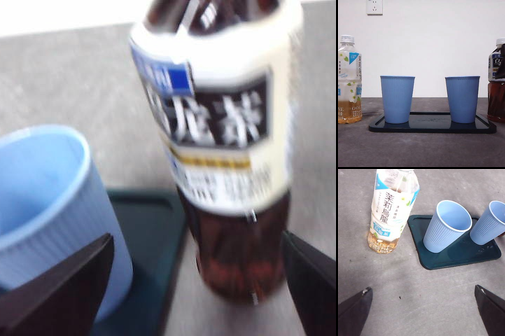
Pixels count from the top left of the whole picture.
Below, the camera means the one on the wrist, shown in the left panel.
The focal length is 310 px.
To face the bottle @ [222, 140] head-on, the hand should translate 7 millimeters right and 44 millimeters up.
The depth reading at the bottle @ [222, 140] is 101 millimeters.
